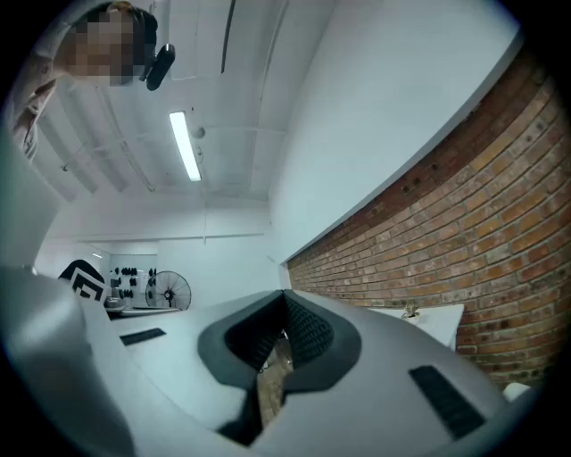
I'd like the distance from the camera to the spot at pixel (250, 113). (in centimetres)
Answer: approximately 149.1 cm
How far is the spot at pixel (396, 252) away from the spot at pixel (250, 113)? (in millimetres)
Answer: approximately 2203 mm
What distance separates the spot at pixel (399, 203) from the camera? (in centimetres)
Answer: approximately 61.7 cm
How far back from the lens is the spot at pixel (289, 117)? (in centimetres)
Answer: approximately 162.5 cm
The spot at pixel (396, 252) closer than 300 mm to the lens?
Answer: no
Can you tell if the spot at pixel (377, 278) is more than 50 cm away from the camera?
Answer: yes
